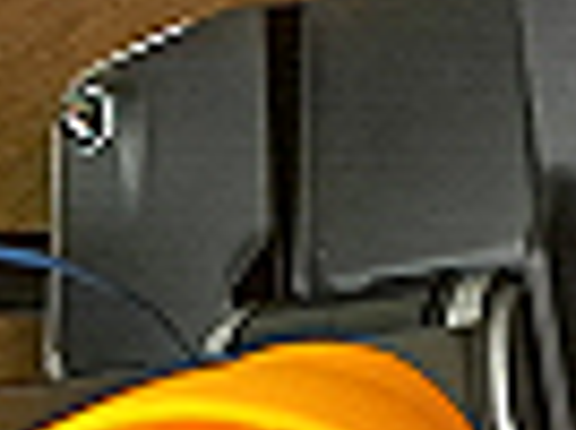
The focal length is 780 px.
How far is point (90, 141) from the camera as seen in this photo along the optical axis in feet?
2.174

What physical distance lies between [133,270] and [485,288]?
332 millimetres

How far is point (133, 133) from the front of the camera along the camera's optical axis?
0.649 metres

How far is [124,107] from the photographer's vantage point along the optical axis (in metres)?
0.654

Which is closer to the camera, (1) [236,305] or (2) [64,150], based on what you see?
(1) [236,305]

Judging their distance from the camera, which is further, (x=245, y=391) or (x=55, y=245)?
(x=55, y=245)

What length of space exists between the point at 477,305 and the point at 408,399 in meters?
0.236

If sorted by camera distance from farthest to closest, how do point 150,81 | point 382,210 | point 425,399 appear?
point 150,81 → point 382,210 → point 425,399

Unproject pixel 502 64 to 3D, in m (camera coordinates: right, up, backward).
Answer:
(0.140, 0.098, -0.495)

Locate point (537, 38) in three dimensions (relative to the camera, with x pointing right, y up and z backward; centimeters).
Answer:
(14.7, 10.4, -44.8)

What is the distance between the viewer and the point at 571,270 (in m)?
0.404

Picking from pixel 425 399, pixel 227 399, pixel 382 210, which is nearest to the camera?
pixel 227 399

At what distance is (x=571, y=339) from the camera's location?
395mm

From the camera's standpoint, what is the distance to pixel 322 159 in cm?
57.5

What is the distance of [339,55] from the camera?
0.591 metres

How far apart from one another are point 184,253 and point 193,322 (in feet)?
0.176

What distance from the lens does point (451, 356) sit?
0.333 metres

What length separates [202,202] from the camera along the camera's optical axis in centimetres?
59.0

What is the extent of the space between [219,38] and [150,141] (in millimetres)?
98

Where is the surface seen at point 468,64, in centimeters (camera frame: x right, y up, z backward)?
(12.2, 10.1, -51.5)

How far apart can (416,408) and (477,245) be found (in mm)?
357

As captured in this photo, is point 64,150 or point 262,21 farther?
point 64,150

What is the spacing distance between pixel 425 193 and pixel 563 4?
0.146 meters
